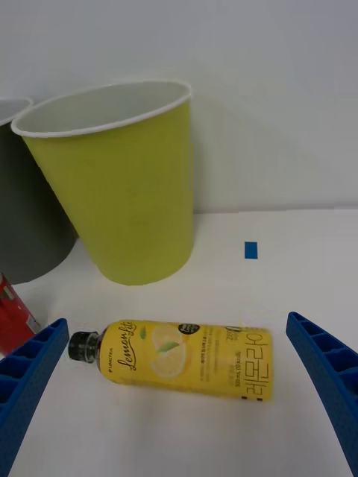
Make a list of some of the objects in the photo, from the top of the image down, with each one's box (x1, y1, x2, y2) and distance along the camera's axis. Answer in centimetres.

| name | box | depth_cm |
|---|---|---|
| yellow-green bin | [11, 80, 192, 285] | 28.0 |
| dark gray bin | [0, 98, 77, 283] | 42.4 |
| blue square | [245, 241, 258, 259] | 44.6 |
| yellow bottle | [69, 320, 273, 401] | 25.1 |

